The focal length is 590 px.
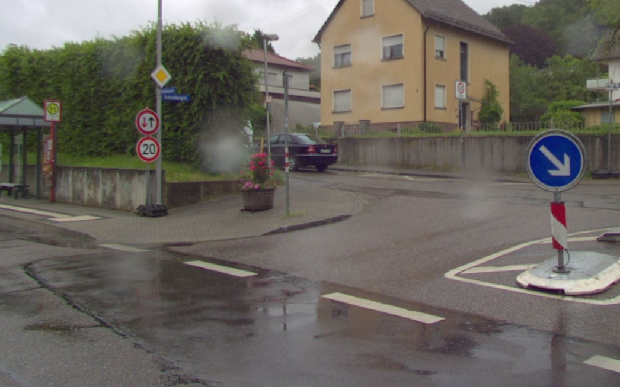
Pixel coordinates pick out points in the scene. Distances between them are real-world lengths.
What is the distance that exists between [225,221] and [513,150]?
1073 centimetres

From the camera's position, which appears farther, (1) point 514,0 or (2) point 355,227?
(2) point 355,227

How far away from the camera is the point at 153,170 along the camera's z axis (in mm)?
16785

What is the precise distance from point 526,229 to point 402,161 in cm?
1645

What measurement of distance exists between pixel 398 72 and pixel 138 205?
68.4 feet

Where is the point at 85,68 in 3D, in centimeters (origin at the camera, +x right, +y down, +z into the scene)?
(-761, -418, 2093)

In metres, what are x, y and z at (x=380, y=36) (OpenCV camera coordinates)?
(4.06, -8.76, 33.21)

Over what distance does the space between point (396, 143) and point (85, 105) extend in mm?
11523

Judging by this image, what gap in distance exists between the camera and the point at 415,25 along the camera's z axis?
3129 cm

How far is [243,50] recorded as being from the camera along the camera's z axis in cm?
1664

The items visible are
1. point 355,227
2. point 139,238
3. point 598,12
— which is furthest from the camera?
point 598,12

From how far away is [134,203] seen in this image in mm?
15067

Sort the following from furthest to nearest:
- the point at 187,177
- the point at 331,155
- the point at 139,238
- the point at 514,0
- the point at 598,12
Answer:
1. the point at 598,12
2. the point at 331,155
3. the point at 187,177
4. the point at 139,238
5. the point at 514,0

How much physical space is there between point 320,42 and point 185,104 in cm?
2163

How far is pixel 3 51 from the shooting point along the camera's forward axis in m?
26.7

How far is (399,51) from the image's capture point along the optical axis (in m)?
35.7

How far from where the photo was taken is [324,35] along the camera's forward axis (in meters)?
36.7

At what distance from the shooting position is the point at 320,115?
3716 centimetres

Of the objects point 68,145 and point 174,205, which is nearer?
point 174,205

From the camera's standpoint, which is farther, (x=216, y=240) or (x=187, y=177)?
(x=187, y=177)

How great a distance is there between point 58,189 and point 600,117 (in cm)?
3778

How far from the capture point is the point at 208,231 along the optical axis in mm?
11878

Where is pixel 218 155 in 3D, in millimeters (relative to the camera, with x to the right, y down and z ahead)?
(-2463, -1011, 16488)
